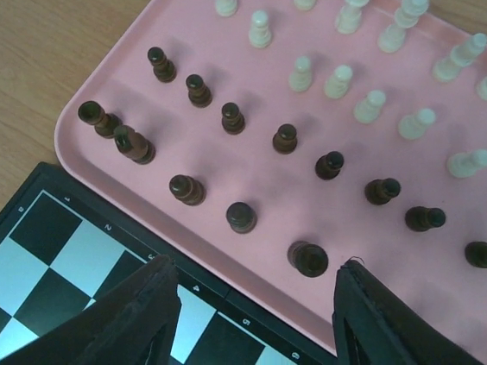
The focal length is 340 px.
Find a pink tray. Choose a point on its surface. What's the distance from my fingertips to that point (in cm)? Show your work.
Where the fingertips would meet: at (258, 277), depth ≈ 9.5 cm
Pink tray: at (477, 306), depth ≈ 19.9 cm
Ahead = object depth − fingertip depth = 19.9 − 9.5 = 10.4 cm
Right of the fingertips ≈ 13.2 cm
Down from the fingertips ≈ 5.5 cm
Total distance = √(ahead² + right² + down²) = √(10.4² + 13.2² + 5.5²) = 17.7 cm
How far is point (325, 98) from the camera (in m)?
0.230
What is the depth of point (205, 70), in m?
0.236
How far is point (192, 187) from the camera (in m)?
0.186
